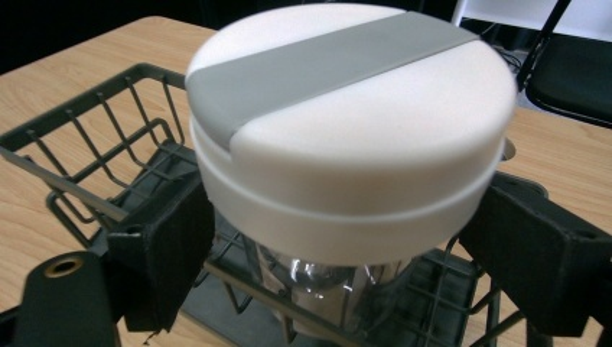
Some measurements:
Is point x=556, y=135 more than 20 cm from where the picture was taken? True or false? true
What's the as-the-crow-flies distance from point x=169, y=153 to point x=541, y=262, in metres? around 0.224 m
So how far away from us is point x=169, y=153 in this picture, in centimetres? around 22.9 cm
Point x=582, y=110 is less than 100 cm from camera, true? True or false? true
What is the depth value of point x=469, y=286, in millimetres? around 172 mm
